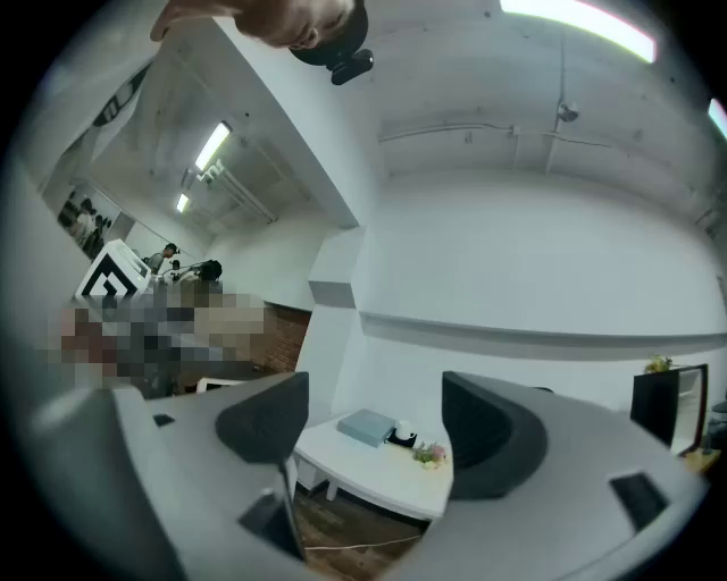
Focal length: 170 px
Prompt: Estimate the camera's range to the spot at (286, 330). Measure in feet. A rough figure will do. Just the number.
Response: 5

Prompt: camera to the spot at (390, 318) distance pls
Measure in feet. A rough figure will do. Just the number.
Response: 4

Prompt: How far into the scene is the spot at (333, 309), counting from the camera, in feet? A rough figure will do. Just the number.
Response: 4

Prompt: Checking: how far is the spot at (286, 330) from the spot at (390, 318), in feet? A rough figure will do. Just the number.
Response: 4

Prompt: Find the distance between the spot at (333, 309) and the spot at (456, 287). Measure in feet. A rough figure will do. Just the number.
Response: 3

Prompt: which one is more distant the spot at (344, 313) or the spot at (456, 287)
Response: spot at (344, 313)

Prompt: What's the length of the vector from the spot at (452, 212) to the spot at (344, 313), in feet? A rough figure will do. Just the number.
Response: 4

